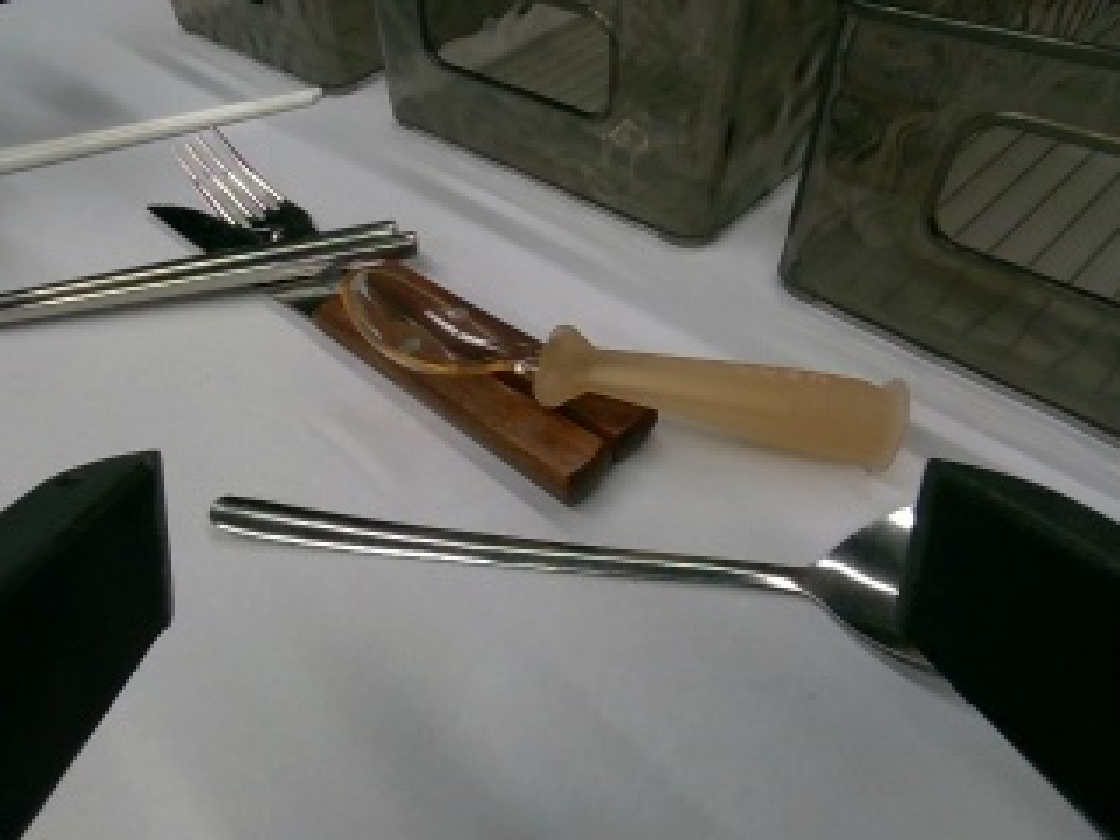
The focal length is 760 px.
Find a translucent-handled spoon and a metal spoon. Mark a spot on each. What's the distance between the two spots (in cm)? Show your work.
Translucent-handled spoon: pixel (806, 411), depth ~ 16.4 cm
Metal spoon: pixel (848, 582), depth ~ 15.1 cm
Difference in the image plane ~ 3.4 cm
Depth difference = 16.4 - 15.1 = 1.3 cm
Distance = sqrt(difference in the image plane**2 + depth difference**2) = sqrt(3.4**2 + 1.3**2) = 3.6 cm
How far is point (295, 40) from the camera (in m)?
0.325
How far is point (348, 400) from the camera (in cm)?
20.3
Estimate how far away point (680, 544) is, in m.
0.163
